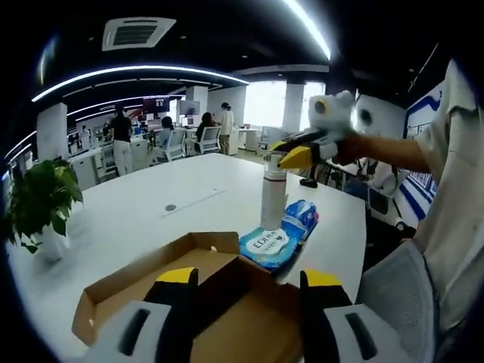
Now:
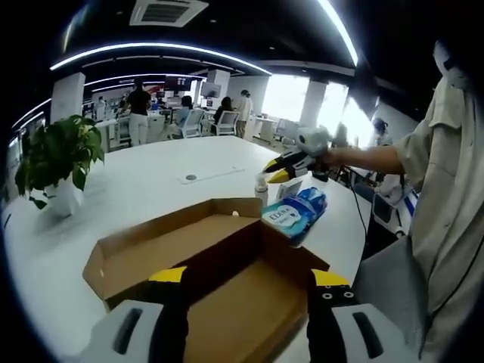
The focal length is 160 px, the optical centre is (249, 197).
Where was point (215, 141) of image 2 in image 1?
[196, 161]
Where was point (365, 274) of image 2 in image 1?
[368, 288]
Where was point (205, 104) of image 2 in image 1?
[186, 123]
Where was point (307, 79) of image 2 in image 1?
[284, 82]
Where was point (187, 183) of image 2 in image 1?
[167, 214]
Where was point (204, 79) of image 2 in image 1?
[183, 97]
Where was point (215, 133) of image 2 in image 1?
[199, 151]
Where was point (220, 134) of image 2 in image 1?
[204, 151]
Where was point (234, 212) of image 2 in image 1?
[213, 248]
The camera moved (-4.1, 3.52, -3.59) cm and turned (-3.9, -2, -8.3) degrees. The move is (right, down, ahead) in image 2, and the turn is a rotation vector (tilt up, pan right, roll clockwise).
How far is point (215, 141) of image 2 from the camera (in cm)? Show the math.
Same point in image 1: (196, 161)
Lens distortion: small
With the camera's turn undone = (196, 161) rotated by (3.9, 2, 8.3) degrees = (208, 143)
Parallax in x = 208 − 215 = -7 px, too small to triangulate
Depth ≈ 106.0 cm
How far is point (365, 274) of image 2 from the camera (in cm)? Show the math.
Same point in image 1: (368, 288)
Lens distortion: too large to triangulate
Depth ≈ 29.3 cm
